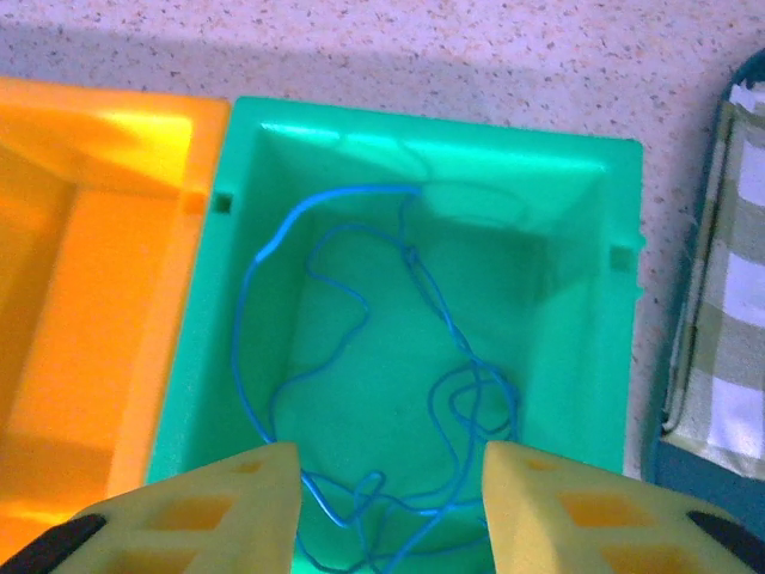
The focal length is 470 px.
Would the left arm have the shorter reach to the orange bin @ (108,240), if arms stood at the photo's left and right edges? Yes
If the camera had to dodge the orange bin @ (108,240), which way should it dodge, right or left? Right
